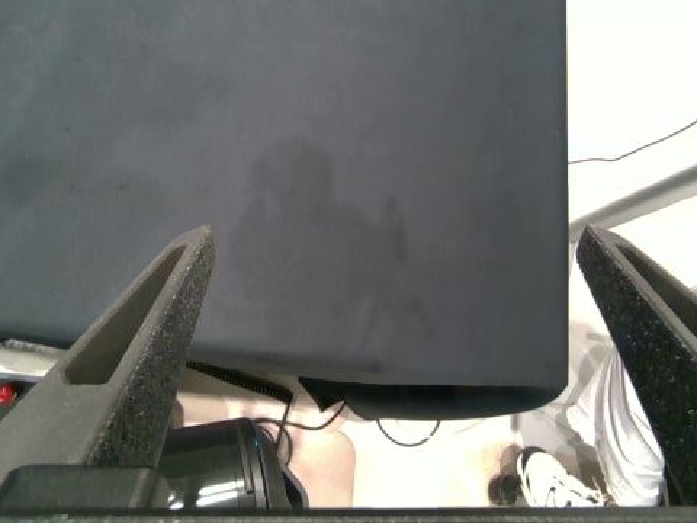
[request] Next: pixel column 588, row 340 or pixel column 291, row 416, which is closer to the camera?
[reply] pixel column 291, row 416
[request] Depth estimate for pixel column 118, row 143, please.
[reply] 35.1 cm
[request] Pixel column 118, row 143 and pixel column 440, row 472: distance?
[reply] 105.0 cm
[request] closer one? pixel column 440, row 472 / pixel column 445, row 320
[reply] pixel column 445, row 320
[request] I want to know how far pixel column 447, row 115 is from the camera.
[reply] 41.6 cm
